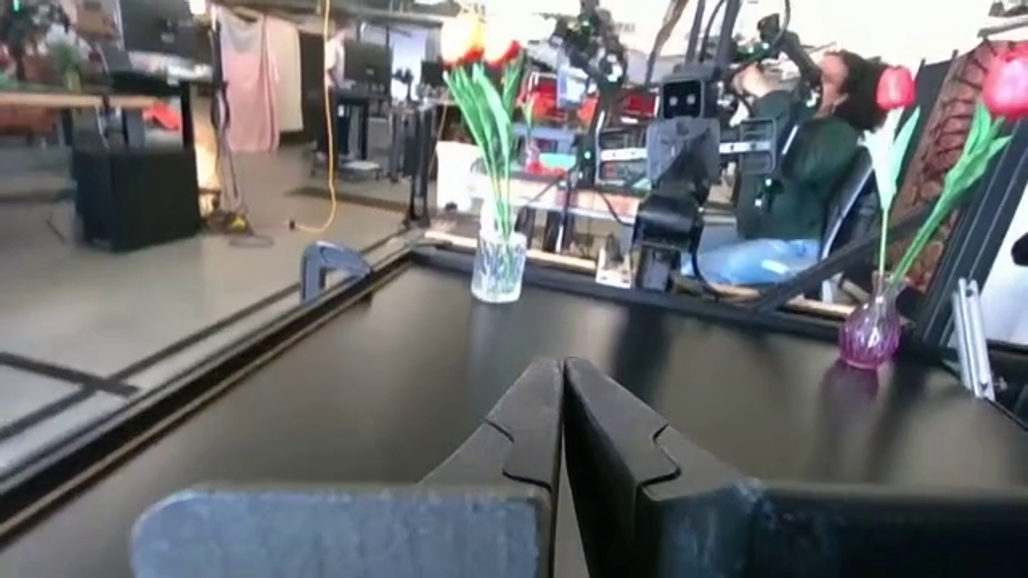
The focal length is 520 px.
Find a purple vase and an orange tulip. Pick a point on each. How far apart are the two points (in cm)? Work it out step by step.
Purple vase: at (869, 334), depth ≈ 59.7 cm
Orange tulip: at (461, 29), depth ≈ 54.9 cm
Offset in the image plane ≈ 57.0 cm
Depth offset = 59.7 - 54.9 = 4.8 cm
Straight-line distance = √(offset in the image plane² + depth offset²) = √(57.0² + 4.8²) = 57.2 cm
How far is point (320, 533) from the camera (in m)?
0.035
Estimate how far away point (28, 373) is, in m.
1.823
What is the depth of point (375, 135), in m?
5.200
